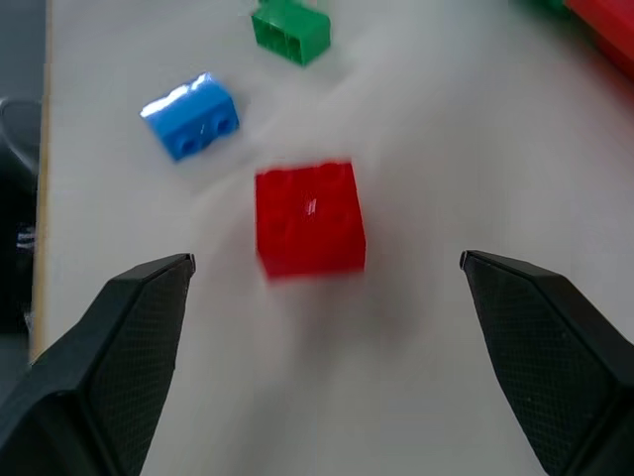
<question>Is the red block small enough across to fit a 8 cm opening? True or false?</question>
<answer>true</answer>
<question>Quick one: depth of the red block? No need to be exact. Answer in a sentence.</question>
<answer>Along the camera's viewing axis, the red block is 12 cm out.</answer>
